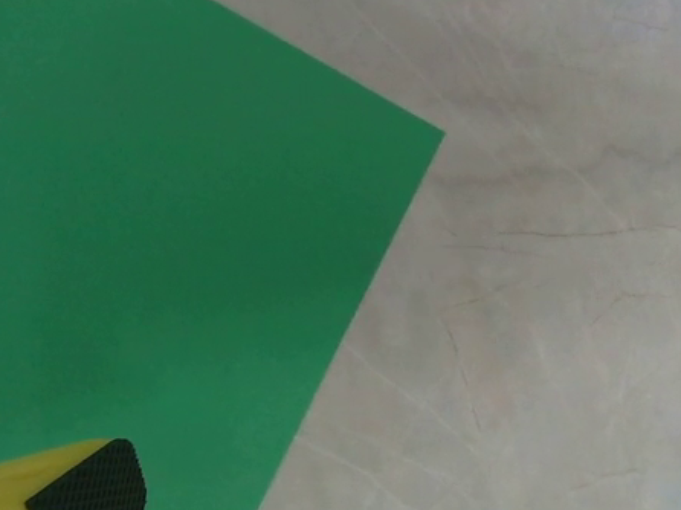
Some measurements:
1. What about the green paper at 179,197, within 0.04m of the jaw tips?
no
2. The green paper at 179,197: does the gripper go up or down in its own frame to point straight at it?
up
